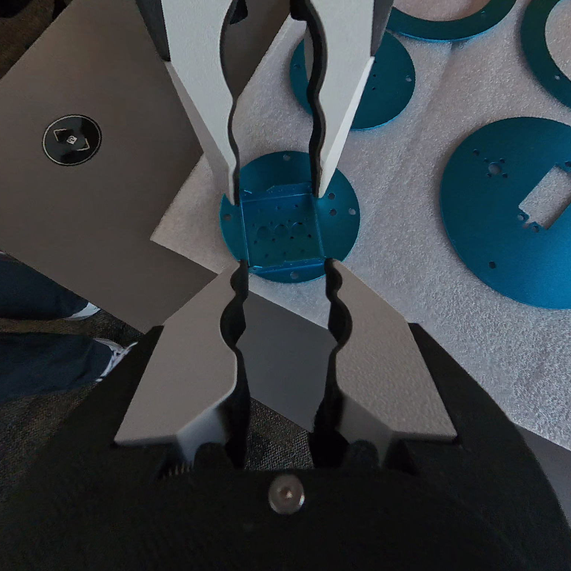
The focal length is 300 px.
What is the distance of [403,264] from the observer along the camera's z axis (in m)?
0.168

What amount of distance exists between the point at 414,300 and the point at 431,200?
0.062 m

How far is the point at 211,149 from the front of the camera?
135mm

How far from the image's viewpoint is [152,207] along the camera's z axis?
17.7cm

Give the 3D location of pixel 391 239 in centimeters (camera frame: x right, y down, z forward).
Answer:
(6.1, -2.7, 17.1)

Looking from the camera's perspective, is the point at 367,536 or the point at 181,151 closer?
the point at 367,536

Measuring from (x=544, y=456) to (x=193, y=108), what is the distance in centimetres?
23.5

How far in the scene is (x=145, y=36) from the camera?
0.199m

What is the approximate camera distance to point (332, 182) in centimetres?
17.5

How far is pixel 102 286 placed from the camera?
16.8 centimetres

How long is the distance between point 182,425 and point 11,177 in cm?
20.3

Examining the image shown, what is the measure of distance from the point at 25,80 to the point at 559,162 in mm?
335

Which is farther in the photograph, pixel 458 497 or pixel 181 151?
pixel 181 151

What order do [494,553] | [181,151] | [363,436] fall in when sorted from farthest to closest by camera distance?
[181,151]
[363,436]
[494,553]

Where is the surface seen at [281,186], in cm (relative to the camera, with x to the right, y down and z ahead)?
(-0.2, -5.5, 16.5)

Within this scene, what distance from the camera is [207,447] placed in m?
0.060

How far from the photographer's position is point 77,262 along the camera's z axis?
0.558 ft

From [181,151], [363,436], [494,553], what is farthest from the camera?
[181,151]

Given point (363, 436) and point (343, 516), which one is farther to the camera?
point (363, 436)

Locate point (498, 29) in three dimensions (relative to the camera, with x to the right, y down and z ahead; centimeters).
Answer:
(14.3, -17.1, 19.8)

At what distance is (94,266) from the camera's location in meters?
0.170

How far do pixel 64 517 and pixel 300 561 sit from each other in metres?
0.041

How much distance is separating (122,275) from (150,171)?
6.5 cm
